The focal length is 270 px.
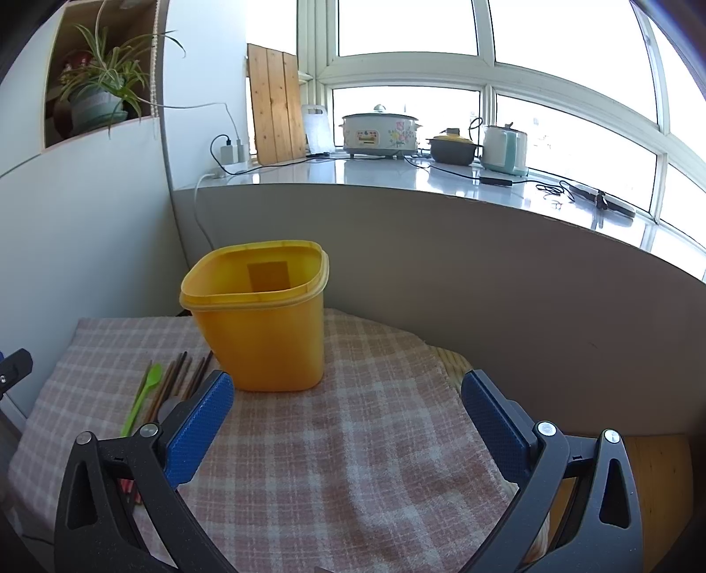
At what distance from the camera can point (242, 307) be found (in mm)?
203

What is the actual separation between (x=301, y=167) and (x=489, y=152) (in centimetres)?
56.7

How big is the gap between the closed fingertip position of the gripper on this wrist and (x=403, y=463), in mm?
143

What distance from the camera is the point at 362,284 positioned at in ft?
1.392

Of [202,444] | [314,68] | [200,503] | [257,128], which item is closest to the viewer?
[202,444]

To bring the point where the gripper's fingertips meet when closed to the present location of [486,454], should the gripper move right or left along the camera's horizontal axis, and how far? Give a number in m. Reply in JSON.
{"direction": "right", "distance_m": 0.126}

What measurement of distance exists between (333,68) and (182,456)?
125.0 cm

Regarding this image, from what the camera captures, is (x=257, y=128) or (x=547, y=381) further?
(x=257, y=128)

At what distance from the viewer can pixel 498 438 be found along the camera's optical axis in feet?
0.225

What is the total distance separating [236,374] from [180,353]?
135 mm

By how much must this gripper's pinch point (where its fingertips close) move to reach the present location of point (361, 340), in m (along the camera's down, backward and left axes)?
(0.027, -0.233, -0.017)

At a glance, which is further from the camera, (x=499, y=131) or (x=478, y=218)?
(x=499, y=131)

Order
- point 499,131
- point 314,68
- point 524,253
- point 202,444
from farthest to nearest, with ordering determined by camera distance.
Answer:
1. point 314,68
2. point 499,131
3. point 524,253
4. point 202,444

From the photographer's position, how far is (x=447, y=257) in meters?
0.348

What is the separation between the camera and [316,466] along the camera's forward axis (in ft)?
0.683

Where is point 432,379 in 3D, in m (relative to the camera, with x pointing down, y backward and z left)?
(0.097, -0.284, -0.095)

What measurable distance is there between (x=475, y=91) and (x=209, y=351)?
113.8cm

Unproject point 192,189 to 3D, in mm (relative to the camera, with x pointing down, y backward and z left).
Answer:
(-223, -488, 337)

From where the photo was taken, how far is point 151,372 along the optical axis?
290 mm

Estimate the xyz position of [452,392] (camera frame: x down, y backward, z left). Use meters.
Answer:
(0.107, -0.261, -0.112)

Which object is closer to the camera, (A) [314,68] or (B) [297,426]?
(B) [297,426]

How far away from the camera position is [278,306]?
0.673 feet

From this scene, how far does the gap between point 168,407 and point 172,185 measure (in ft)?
1.699

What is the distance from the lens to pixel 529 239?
284 mm

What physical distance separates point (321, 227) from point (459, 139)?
0.601 meters

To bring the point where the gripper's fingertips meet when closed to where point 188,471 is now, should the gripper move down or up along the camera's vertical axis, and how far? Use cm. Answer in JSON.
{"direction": "down", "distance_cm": 2.1}

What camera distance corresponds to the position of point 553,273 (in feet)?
0.937
